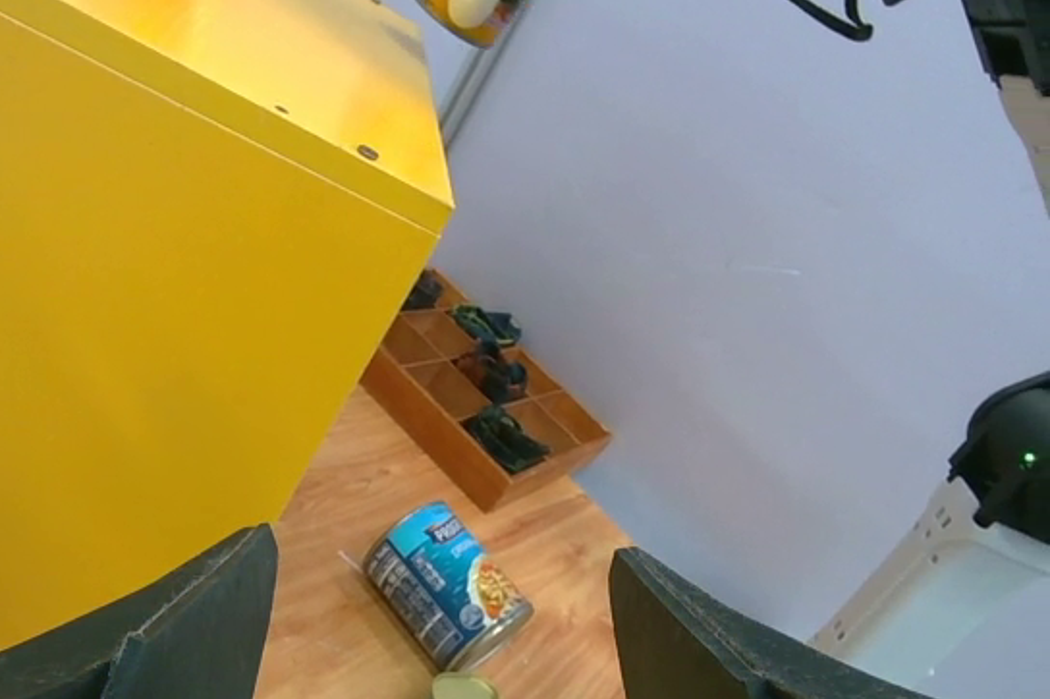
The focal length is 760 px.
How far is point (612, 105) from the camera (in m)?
0.879
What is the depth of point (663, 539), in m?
0.946
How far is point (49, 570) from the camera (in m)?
0.376
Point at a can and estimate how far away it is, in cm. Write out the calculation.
Position in the image: (456, 601)
Edge pixels: (404, 622), (485, 554)
Span in the image = √((485 - 404)² + (622 - 554)²) = 106 px
Physical span ≈ 8.0 cm
Depth = focal length · physical span / span in the image = 760 · 8.0 / 106 = 57.4 cm
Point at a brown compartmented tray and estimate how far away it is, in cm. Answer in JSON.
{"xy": [414, 375], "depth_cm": 82.0}
